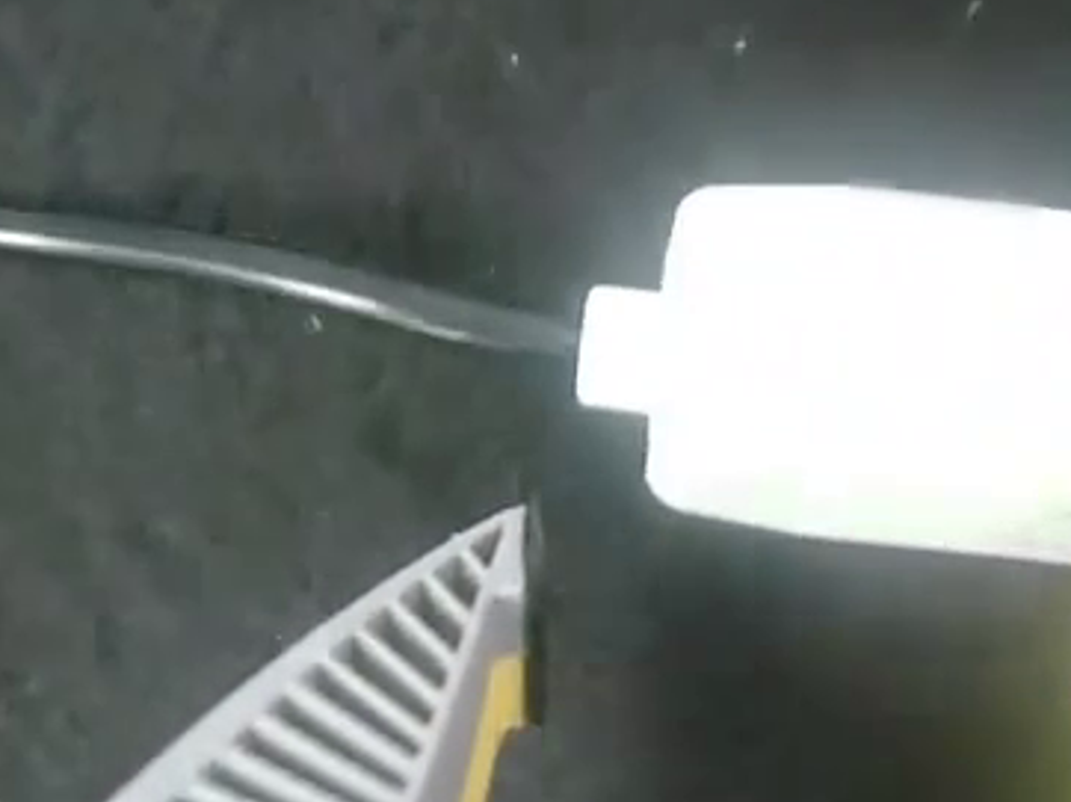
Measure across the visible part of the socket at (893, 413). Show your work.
Actual span ≈ 3.5 cm
Edge pixels: (879, 542), (918, 192)
Span in pixels = √((918 − 879)² + (542 − 192)²) = 352 px
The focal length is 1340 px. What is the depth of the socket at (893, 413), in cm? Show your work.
Depth = focal length × actual span ÷ span in pixels = 1340 × 3.5 ÷ 352 = 13.3 cm
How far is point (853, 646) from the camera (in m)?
0.153
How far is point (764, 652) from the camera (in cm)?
15.3
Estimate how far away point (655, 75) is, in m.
0.157
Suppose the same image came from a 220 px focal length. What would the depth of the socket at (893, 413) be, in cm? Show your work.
Depth = focal length × actual span ÷ span in pixels = 220 × 3.5 ÷ 352 = 2.2 cm
